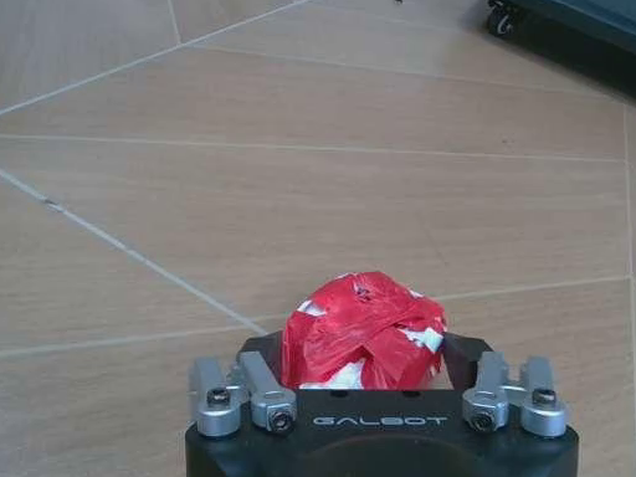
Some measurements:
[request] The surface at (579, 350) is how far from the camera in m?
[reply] The depth is 0.278 metres.
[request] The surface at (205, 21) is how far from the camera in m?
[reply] The depth is 0.457 metres.
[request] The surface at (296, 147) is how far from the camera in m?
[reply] The depth is 0.349 metres.
